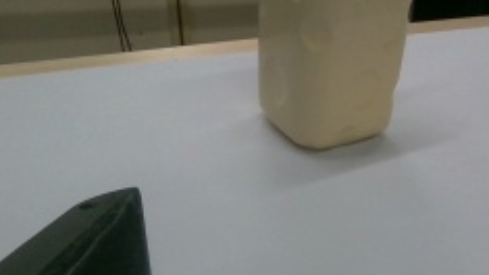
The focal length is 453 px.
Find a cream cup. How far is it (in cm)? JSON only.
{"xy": [335, 50], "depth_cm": 26.9}
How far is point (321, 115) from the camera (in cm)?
29.2
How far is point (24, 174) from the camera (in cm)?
27.3
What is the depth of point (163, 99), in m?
0.368
